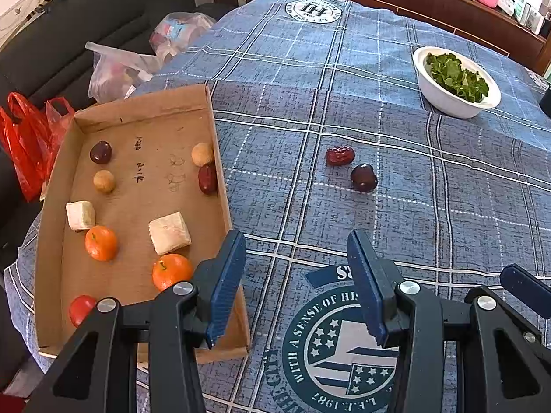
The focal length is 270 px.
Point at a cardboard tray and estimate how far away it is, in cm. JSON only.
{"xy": [152, 131], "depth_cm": 30.8}
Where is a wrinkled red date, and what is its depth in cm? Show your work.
Location: (336, 155)
Endpoints: (326, 157), (355, 153)
Size in pixels = sqrt((355 - 326)^2 + (157 - 153)^2) = 29 px
True size: about 3.2 cm
Depth = focal length * true size / size in pixels = 270 * 3.2 / 29 = 29.8 cm
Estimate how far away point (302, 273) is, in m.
0.223
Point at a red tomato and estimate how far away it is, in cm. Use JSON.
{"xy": [84, 303], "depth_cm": 15.6}
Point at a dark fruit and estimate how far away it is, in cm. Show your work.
Location: (363, 178)
Endpoints: (357, 165), (369, 191)
Size in pixels = sqrt((369 - 357)^2 + (191 - 165)^2) = 29 px
True size: about 2.9 cm
Depth = focal length * true size / size in pixels = 270 * 2.9 / 29 = 27.0 cm
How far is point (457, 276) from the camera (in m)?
0.214
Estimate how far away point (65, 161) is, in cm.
24.5
